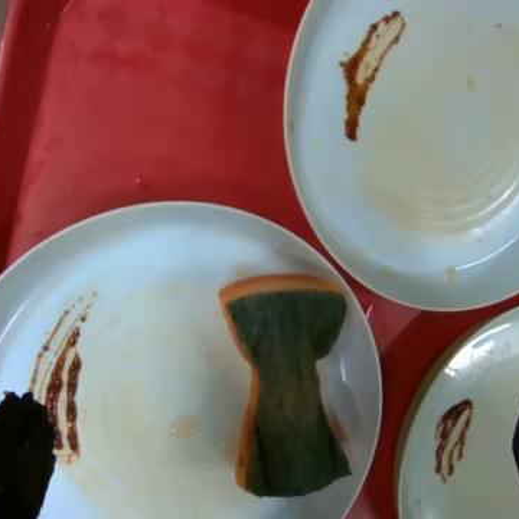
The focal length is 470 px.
In image terms, the vertical direction the red tray located at (167, 117) must move to reach the smeared plate located at (140, 332) is down.
The side of the image the red tray located at (167, 117) must move toward to reach the green-and-orange sponge located at (286, 382) is the right.
Sliding the green-and-orange sponge located at (286, 382) over to the red tray located at (167, 117) would move it in the image in this vertical direction: up.
Direction to move the gripper sideways, toward the smeared plate located at (140, 332): left.
